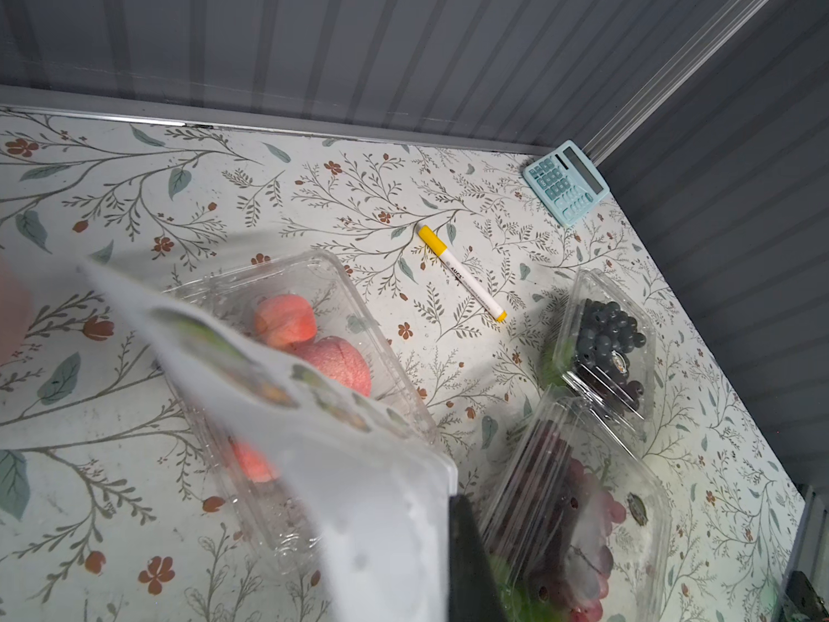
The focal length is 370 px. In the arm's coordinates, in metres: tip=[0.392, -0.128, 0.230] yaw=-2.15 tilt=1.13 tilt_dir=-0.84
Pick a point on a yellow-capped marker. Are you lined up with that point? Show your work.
Yellow-capped marker: pixel (436, 244)
Where the gripper would land if lowered straight down: (291, 549)
Error right in the image ≈ 0.097 m
Error up in the image ≈ 0.283 m
Image right, in the arm's axes = (cos(yaw), sin(yaw)) = (cos(-2.15), sin(-2.15)) = (-0.547, -0.837)
Image up, in the arm's axes = (-sin(yaw), cos(yaw)) = (0.837, -0.547)
Move = error right * image right + error up * image up = 0.097 * (-0.547, -0.837) + 0.283 * (0.837, -0.547) = (0.184, -0.236) m
New position = tip + move = (0.392, -0.128) + (0.184, -0.236) = (0.576, -0.364) m
Length of the move = sqrt(0.184^2 + (-0.236)^2) = 0.299 m
Lined up (within 0.02 m)? 0.299 >= 0.02, so no
